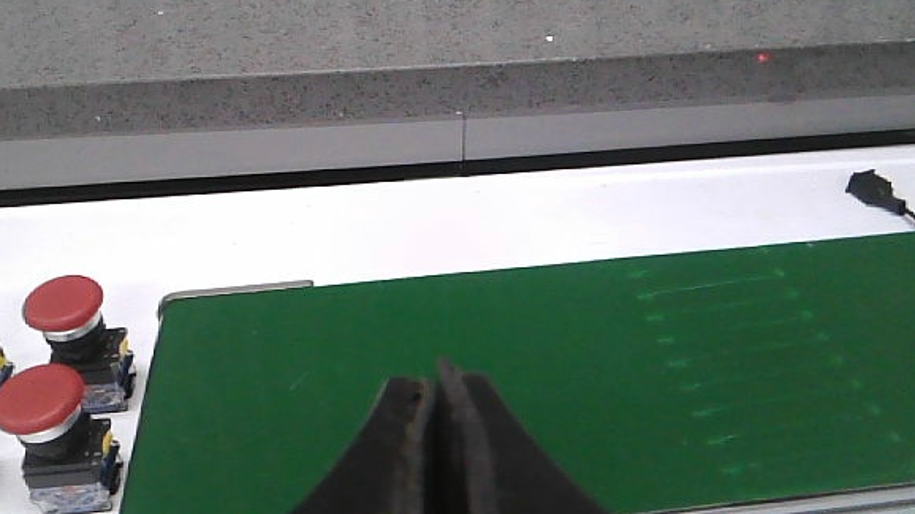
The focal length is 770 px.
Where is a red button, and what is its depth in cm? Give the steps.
Position in the image: (65, 302)
Edges: (24, 303), (100, 303)
Span in the image = 100 - 24 = 76 px
Real span ~ 3.7 cm
Distance from the camera = focal length * real span / span in the image = 770 * 3.7 / 76 = 37.5 cm
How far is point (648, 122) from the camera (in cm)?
58.9
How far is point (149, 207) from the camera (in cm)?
57.3
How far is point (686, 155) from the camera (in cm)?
61.1
